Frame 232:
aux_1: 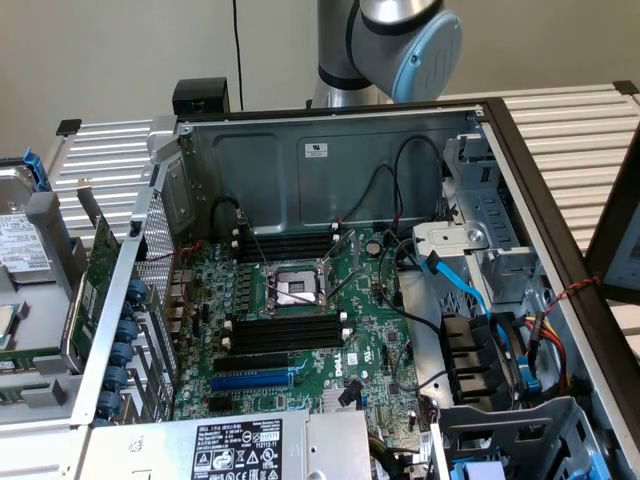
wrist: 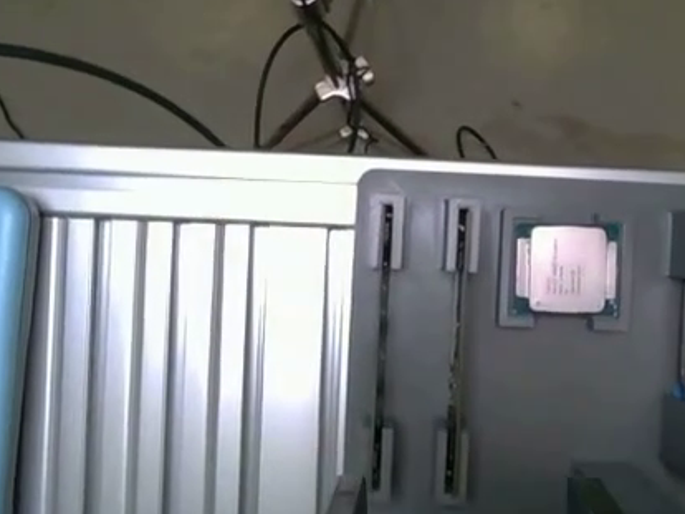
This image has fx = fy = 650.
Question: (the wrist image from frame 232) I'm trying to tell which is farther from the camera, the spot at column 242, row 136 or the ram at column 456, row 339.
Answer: the spot at column 242, row 136

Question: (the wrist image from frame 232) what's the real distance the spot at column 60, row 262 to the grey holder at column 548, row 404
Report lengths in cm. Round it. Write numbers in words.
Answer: twenty-six centimetres

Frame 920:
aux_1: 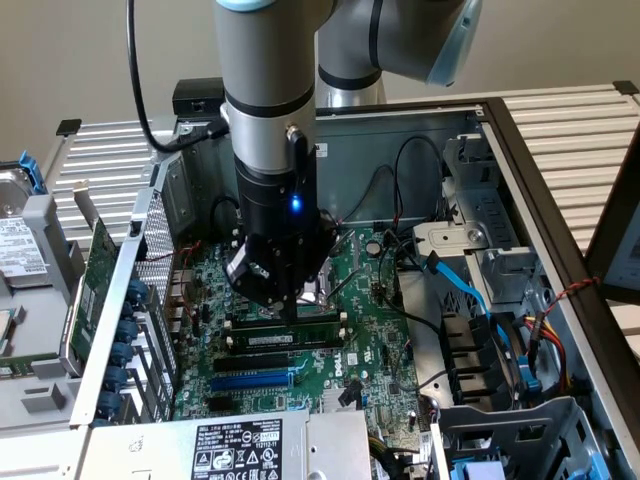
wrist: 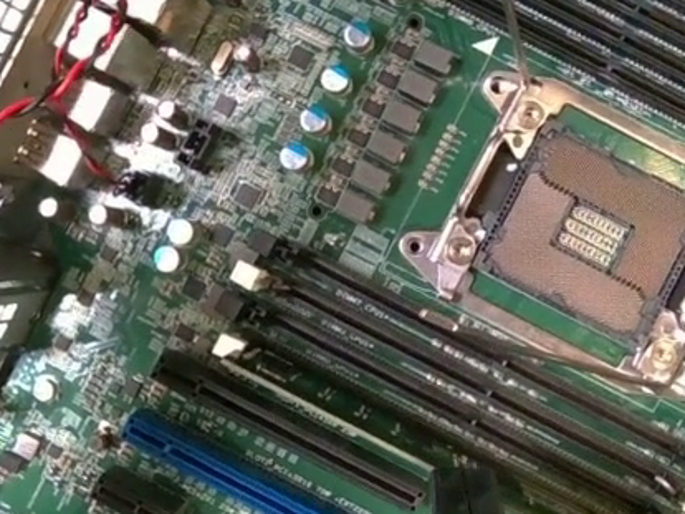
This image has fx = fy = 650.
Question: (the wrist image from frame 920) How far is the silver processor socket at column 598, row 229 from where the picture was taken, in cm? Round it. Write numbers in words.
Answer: twenty centimetres

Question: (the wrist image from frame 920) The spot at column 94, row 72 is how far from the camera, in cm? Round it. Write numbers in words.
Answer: twenty centimetres

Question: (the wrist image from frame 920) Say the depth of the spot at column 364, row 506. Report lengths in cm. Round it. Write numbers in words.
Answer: twenty-one centimetres

